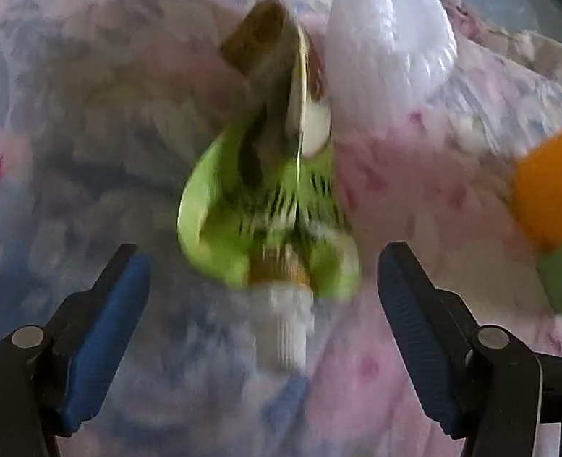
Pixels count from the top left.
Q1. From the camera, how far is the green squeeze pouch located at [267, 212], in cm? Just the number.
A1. 14.5

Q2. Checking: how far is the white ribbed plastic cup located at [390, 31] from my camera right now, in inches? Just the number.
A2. 6.4

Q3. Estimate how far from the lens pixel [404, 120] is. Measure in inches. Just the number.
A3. 8.7

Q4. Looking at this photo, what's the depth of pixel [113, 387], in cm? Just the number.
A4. 12.9

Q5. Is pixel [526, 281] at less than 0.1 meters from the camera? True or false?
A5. False.

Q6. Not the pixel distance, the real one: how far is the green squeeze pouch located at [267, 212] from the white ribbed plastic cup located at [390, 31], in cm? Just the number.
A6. 8.9

